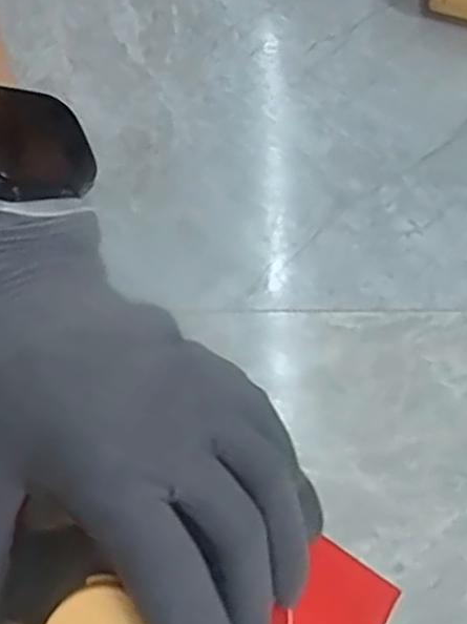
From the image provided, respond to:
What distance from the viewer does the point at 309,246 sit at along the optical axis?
29.0 centimetres

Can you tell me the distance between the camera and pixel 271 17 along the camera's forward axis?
0.999 ft

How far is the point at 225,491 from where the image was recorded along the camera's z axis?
0.745 feet

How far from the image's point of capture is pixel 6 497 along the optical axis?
0.224 m

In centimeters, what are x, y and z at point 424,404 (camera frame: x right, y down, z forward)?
(6.9, 3.3, 28.4)

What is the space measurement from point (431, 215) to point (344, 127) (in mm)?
49

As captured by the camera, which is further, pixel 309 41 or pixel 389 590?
pixel 309 41

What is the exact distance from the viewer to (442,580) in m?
0.274

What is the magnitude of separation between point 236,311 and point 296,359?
1.11 inches

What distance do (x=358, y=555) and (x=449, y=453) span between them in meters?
0.048

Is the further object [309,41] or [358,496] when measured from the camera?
[309,41]

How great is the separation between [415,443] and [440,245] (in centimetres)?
7.5

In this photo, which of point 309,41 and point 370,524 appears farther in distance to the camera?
point 309,41

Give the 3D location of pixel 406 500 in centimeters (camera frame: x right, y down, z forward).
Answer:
(6.0, 6.4, 27.6)

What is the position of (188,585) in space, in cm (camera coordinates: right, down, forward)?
(-1.2, 6.9, 20.6)

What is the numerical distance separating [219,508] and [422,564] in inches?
3.55

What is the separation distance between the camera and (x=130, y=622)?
21.0 centimetres

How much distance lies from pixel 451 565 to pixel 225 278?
12.5 cm

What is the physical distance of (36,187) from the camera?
0.233 m

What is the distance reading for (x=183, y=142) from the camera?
0.960ft

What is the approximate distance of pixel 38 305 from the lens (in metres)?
0.233
